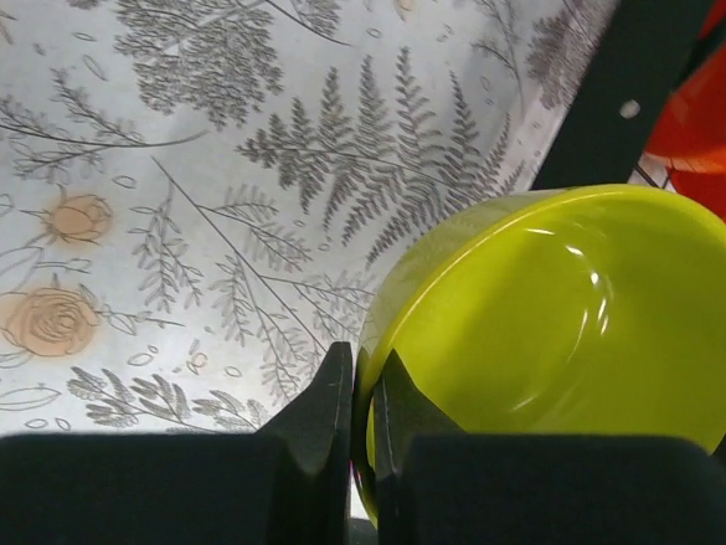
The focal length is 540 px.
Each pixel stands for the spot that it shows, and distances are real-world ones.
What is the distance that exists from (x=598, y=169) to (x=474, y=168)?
63mm

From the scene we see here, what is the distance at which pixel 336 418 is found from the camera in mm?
87

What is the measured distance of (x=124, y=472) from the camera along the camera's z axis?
3.2 cm

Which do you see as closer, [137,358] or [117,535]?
[117,535]

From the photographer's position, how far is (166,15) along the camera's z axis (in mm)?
189

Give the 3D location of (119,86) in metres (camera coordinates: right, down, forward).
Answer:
(-0.085, -0.065, 0.188)

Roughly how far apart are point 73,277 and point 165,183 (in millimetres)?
48

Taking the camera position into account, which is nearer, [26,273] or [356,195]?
[26,273]

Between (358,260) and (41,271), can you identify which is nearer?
(41,271)

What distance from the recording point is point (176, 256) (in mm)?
212

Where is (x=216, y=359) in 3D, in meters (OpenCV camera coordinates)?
(-0.063, 0.038, 0.232)

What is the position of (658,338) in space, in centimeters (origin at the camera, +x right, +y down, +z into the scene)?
(9.1, 2.0, 16.0)

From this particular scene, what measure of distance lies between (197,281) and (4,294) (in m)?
0.07

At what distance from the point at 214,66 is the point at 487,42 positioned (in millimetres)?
135

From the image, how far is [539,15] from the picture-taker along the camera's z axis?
27.1cm

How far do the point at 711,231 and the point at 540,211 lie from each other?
0.05 m

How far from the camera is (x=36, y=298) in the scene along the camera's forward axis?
0.19 m

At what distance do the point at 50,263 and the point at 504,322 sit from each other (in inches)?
6.25

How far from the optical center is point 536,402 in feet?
0.58

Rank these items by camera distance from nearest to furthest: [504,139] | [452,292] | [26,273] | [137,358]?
1. [452,292]
2. [26,273]
3. [137,358]
4. [504,139]

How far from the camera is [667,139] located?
263 millimetres

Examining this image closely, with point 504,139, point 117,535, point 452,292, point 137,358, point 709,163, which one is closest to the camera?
point 117,535

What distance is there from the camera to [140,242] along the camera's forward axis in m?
0.20
